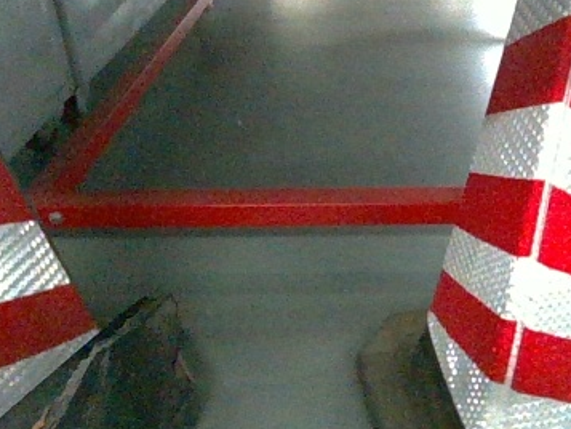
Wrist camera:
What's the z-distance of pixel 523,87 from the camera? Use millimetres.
roughly 485 mm
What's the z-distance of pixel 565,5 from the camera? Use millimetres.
roughly 421 mm
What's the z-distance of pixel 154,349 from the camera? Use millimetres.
roughly 99 mm
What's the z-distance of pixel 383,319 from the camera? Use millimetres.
roughly 893 mm
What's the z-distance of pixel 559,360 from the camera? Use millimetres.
roughly 541 mm
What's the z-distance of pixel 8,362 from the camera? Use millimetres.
roughly 597 mm
